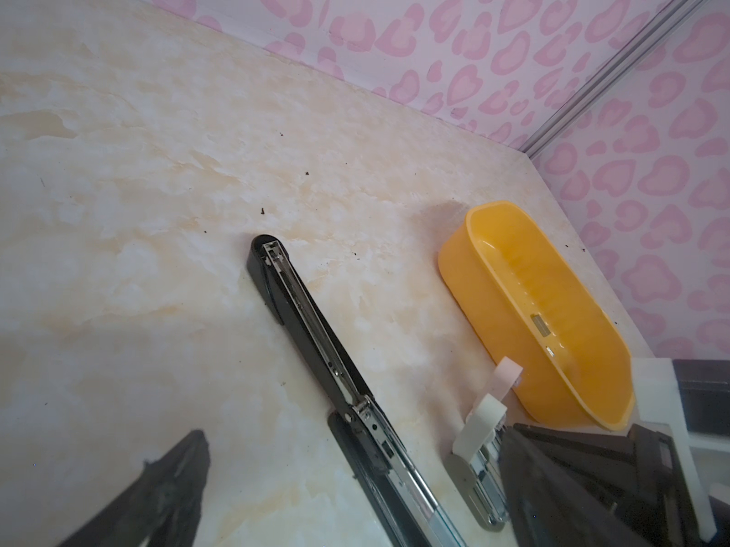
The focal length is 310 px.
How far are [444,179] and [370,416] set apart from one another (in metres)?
0.39

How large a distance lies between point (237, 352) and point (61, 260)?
0.12m

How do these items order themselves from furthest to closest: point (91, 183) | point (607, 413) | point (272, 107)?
point (272, 107) > point (607, 413) > point (91, 183)

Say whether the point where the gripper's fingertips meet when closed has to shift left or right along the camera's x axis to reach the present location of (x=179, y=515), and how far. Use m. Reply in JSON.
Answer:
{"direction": "left", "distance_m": 0.044}

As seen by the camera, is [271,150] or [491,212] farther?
[491,212]

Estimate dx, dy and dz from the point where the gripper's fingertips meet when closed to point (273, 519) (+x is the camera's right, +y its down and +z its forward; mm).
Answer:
(-50, 88, 88)

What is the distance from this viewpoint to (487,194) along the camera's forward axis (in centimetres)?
55.3

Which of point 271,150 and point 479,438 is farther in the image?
point 271,150

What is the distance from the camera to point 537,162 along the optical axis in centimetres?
80.7

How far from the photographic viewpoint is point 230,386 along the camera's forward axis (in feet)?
0.67

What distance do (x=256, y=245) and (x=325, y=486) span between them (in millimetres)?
168

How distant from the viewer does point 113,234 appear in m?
0.21

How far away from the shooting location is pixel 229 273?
0.24 metres

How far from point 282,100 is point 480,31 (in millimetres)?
382

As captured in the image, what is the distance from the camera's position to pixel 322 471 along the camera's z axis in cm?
20.8

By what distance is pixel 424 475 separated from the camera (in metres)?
0.24

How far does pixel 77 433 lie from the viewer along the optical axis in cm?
15.6

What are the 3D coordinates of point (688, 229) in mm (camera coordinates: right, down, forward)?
(594, -76, 593)

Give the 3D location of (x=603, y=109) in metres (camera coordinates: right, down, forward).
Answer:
(0.522, -0.337, 0.697)

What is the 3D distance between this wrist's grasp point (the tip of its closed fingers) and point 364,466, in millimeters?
141

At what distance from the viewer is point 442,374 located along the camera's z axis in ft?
1.00

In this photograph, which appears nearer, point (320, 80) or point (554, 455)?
point (554, 455)

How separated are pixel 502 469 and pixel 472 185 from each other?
1.667 ft

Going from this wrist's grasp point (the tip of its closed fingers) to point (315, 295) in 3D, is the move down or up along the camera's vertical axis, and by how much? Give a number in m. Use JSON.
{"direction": "up", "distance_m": 0.032}

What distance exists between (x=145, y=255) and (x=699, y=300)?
84.5 cm

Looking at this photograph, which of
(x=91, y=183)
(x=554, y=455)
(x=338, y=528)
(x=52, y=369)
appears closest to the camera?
(x=52, y=369)

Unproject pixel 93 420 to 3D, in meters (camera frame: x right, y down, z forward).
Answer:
(-0.149, 0.076, 0.161)
